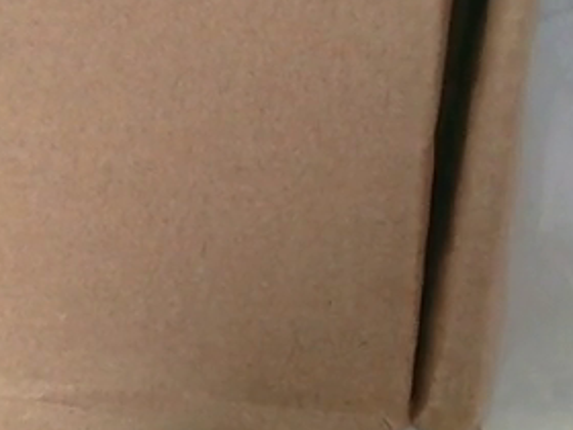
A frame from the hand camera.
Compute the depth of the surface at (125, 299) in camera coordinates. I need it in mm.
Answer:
It's 113 millimeters away.
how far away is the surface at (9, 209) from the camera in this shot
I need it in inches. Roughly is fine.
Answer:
It's about 5 inches away.
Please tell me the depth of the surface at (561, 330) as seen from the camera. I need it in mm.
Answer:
I'd say 138 millimeters.
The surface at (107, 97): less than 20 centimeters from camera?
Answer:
yes
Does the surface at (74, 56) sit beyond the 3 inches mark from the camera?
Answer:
yes
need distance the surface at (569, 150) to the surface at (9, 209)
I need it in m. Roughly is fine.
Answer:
Looks like 0.09 meters.
